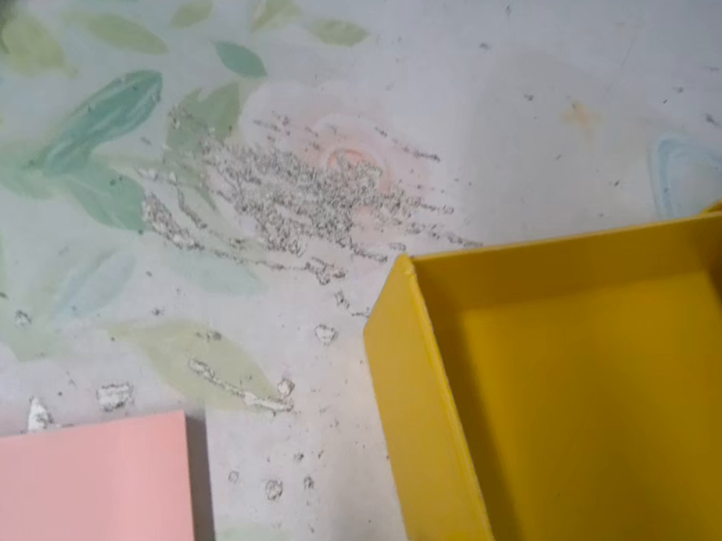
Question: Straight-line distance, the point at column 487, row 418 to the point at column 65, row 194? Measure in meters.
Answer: Around 0.183 m, point to point.

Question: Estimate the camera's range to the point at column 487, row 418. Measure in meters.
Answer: Estimated at 0.204 m.

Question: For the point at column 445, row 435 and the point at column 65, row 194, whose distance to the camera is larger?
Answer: The point at column 65, row 194 is more distant.

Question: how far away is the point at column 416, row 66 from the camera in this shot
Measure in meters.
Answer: I'd say 0.271 m.

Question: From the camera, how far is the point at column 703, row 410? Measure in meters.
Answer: Approximately 0.221 m.

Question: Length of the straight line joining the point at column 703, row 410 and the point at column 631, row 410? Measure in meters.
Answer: I'd say 0.033 m.

